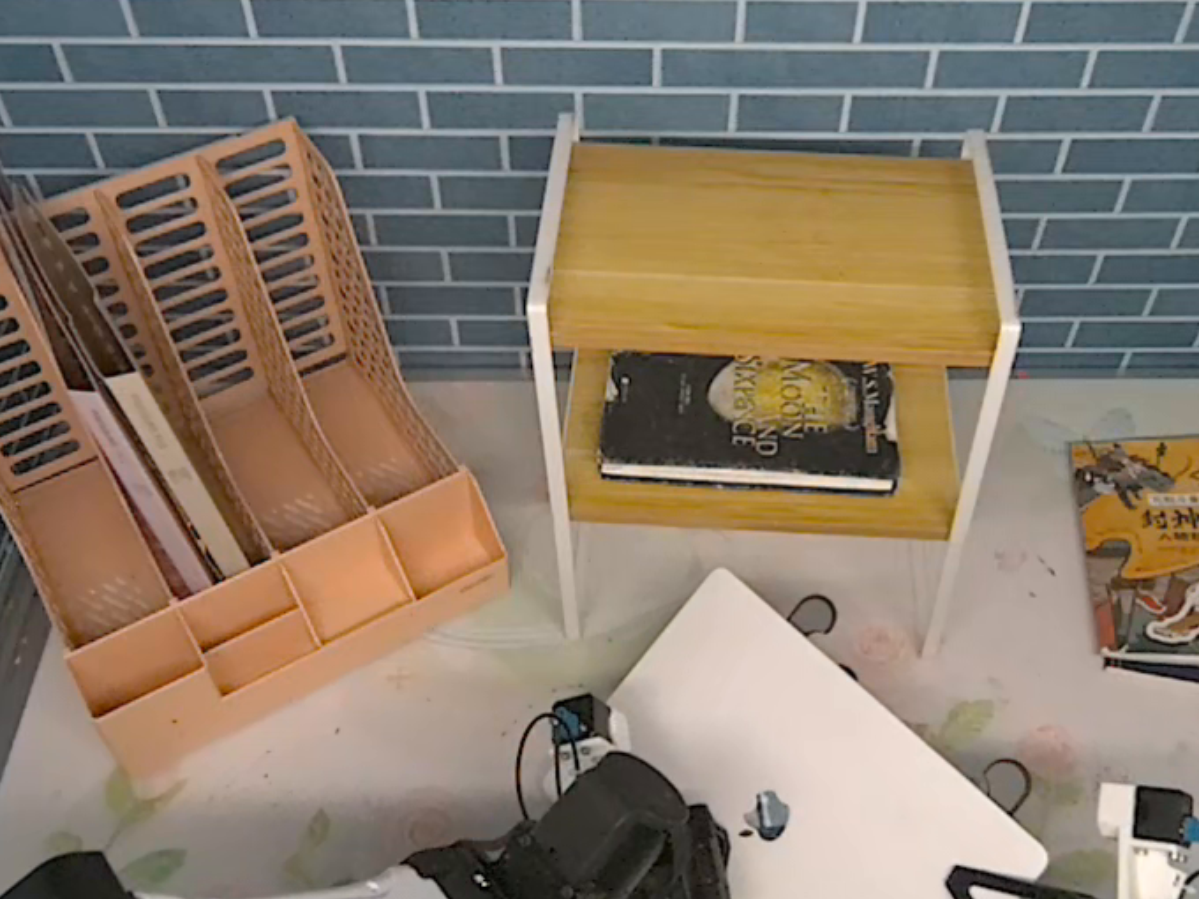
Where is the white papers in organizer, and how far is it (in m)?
(189, 534), 0.929 m
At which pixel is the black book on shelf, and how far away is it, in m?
(667, 418), 0.961 m
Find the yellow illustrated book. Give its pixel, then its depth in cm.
(1192, 547), 108.5 cm
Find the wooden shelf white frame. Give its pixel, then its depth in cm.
(896, 258), 84.2 cm
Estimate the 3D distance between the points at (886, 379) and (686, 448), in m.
0.169
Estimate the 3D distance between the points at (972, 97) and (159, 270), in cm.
66.8
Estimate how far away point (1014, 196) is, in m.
1.108
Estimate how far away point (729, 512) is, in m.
0.930
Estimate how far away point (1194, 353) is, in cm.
126.8
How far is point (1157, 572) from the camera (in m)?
1.077
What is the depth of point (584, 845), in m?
0.670
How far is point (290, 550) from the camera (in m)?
0.986
